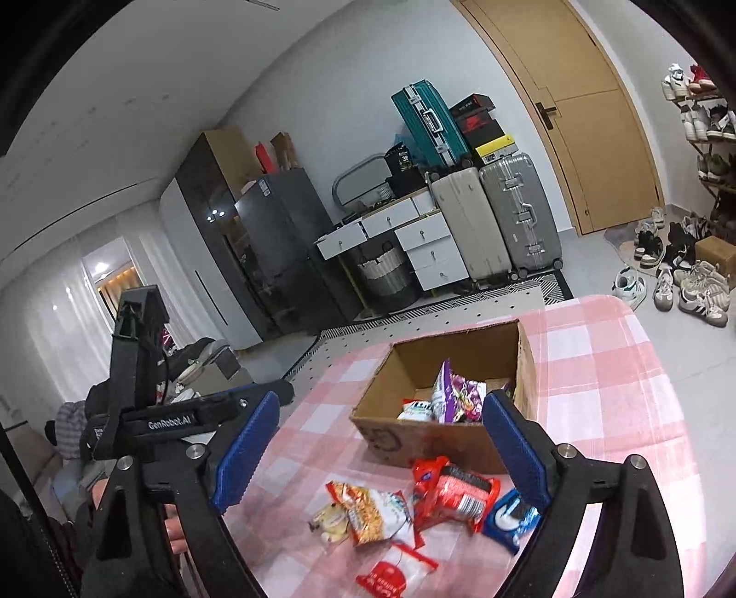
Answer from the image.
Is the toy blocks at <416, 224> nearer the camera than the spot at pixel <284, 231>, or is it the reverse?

not visible

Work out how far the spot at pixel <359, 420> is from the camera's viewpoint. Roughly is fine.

315 mm

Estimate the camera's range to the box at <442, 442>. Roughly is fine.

266 mm

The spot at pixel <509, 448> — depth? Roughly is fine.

85 mm

